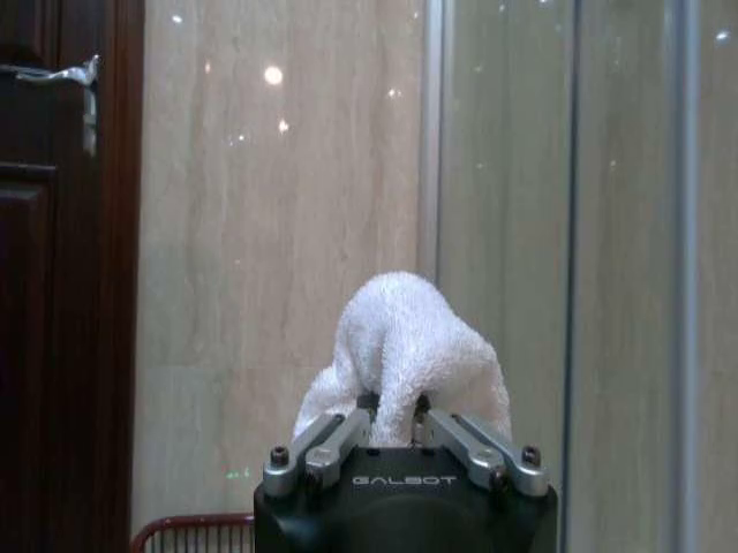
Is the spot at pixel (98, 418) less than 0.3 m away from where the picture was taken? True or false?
false
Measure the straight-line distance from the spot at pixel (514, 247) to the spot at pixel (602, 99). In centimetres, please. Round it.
approx. 16 cm
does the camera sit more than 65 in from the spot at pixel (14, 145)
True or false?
false
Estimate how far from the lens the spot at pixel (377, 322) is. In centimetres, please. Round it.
approx. 20 cm
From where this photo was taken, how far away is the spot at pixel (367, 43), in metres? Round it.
approx. 0.72 m
